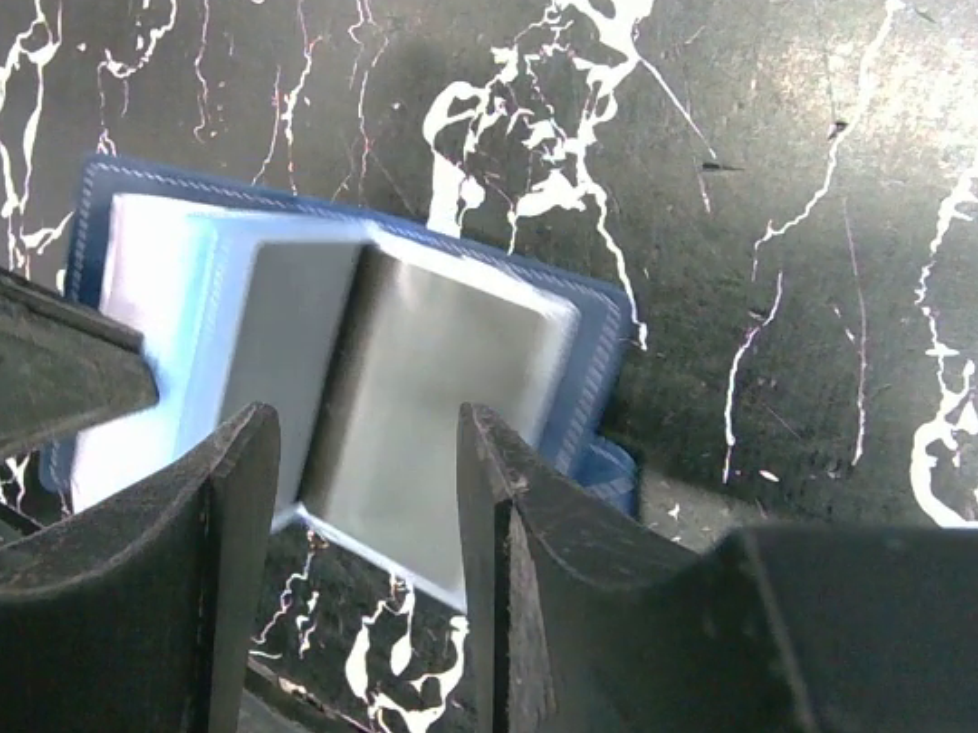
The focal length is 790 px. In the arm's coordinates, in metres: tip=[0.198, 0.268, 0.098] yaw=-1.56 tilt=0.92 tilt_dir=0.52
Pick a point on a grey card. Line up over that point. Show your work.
Grey card: pixel (431, 393)
Going straight down, the gripper lands at: (510, 371)
Error right in the image ~ -0.024 m
Error up in the image ~ -0.008 m
Image right, in the arm's axes = (cos(yaw), sin(yaw)) = (cos(-1.56), sin(-1.56)) = (0.011, -1.000)
Image up, in the arm's axes = (-sin(yaw), cos(yaw)) = (1.000, 0.011)
Move = error right * image right + error up * image up = -0.024 * (0.011, -1.000) + (-0.008) * (1.000, 0.011) = (-0.008, 0.024) m
Target = tip + move = (0.198, 0.268) + (-0.008, 0.024) = (0.190, 0.292) m
Length of the move = sqrt((-0.008)**2 + 0.024**2) = 0.025 m
Already lined up (within 0.02 m)? 0.025 >= 0.02, so no
